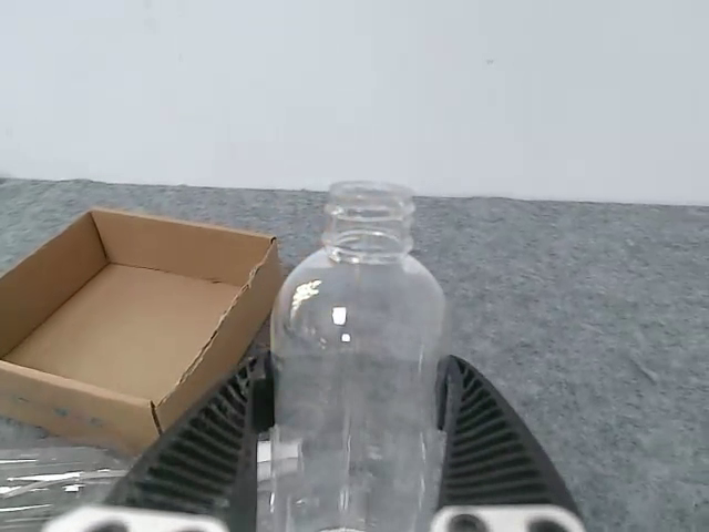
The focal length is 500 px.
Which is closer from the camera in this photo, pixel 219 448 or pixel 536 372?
pixel 219 448

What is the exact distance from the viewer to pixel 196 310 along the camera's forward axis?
1.283ft

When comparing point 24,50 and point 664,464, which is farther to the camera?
point 24,50

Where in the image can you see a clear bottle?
[355,321]

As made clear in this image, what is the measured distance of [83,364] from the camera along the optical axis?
0.351m

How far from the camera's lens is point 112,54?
461 mm

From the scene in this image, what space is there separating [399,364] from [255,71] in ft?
1.343

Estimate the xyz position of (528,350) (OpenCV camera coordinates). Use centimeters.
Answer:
(11.6, 5.9, 35.5)

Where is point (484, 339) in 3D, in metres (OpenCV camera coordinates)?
(0.087, 0.053, 0.364)

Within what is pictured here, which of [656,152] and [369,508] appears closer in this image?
[369,508]

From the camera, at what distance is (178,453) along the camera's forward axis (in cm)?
9.0

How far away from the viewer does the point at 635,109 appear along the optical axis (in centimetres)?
45.4

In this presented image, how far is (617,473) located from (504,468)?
246mm

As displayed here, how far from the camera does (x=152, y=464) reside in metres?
0.086

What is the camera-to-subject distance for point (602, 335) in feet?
1.220

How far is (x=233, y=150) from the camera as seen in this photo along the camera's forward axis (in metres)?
0.511

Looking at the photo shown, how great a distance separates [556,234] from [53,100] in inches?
20.03

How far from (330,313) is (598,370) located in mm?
290
